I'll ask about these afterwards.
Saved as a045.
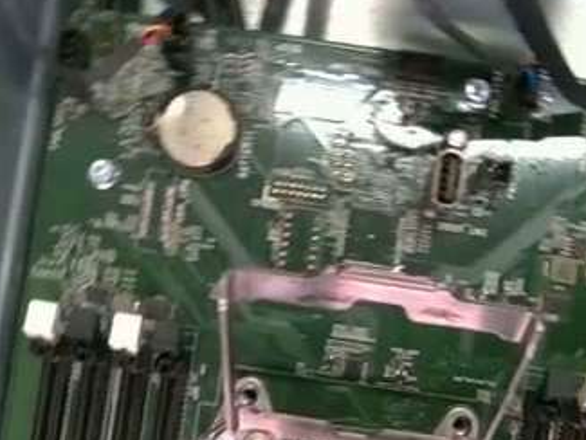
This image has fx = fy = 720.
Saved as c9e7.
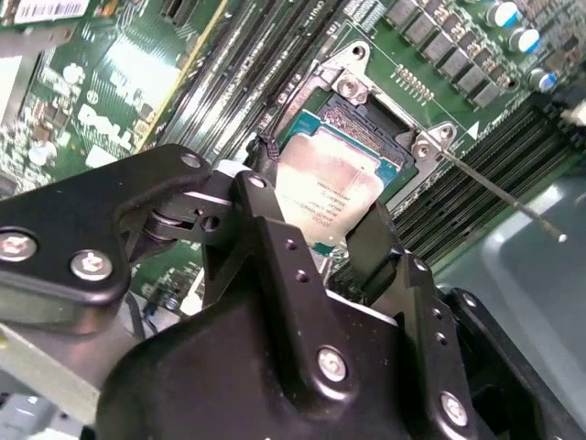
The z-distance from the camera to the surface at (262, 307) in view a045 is 0.188 m.
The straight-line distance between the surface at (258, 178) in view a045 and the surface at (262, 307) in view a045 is 0.034 m.
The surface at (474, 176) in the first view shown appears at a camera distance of 0.189 m.
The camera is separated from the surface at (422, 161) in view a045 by 0.192 m.
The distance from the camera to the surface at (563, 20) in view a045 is 0.211 m.
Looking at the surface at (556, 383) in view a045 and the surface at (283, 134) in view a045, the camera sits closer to the surface at (556, 383) in view a045.
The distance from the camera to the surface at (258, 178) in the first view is 0.194 m.
